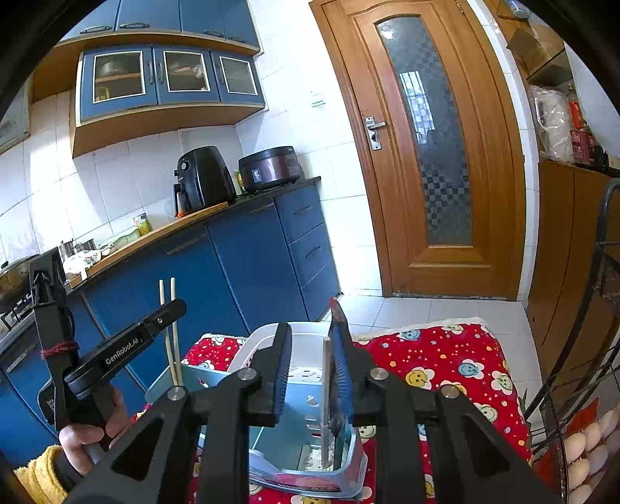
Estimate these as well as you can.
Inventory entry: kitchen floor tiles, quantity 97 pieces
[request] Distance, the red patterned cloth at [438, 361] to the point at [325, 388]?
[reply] approx 0.219 m
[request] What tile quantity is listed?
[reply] 97 pieces
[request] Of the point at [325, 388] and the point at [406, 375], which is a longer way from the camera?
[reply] The point at [406, 375] sits farther back.
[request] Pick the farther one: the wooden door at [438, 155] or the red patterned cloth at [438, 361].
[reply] The wooden door, I'd say.
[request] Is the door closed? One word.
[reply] Yes
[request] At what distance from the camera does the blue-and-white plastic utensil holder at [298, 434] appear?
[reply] Its depth is about 0.195 m.
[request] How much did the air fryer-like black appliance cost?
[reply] The photo can't show what that appliance cost.
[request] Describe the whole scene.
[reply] This is a kitchen with blue cabinets along the left, white tiled walls and a brown door with a glass panel at the back. In front, a light-blue plastic holder sits on a red patterned cloth, with black gripper jaws reaching toward it. At the left, a hand in a yellow sleeve holds another black gripper, and some eggs are visible at the lower right.
